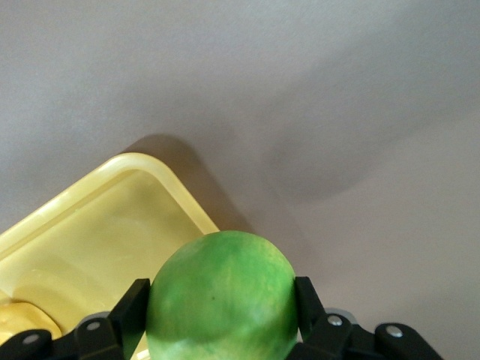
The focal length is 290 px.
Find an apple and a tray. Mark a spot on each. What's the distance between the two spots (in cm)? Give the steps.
Apple: at (221, 295), depth ≈ 12.5 cm
Tray: at (90, 218), depth ≈ 28.5 cm
Offset across the image ≈ 14.2 cm
Depth offset = 28.5 - 12.5 = 16.0 cm
Total distance = √(offset across the image² + depth offset²) = √(14.2² + 16.0²) = 21.4 cm
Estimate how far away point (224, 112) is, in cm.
24.5
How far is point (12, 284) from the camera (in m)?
0.32
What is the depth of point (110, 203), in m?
0.28
